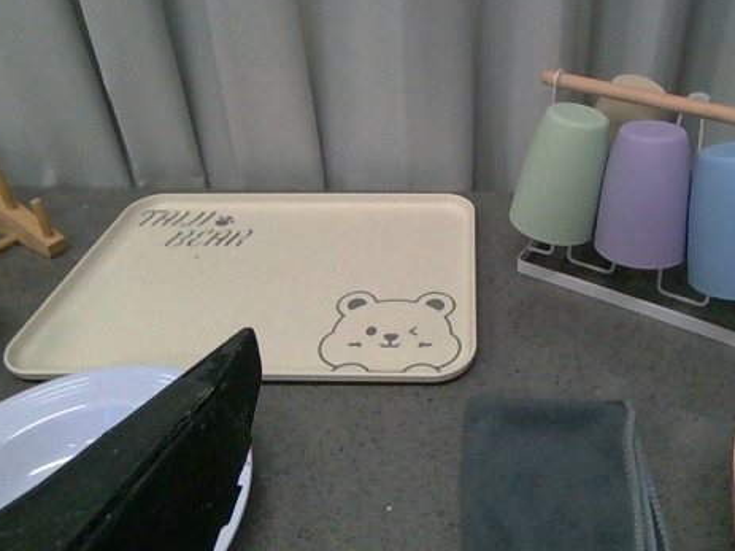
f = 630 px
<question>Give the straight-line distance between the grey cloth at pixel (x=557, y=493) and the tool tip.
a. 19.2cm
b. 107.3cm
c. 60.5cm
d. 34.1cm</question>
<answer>d</answer>
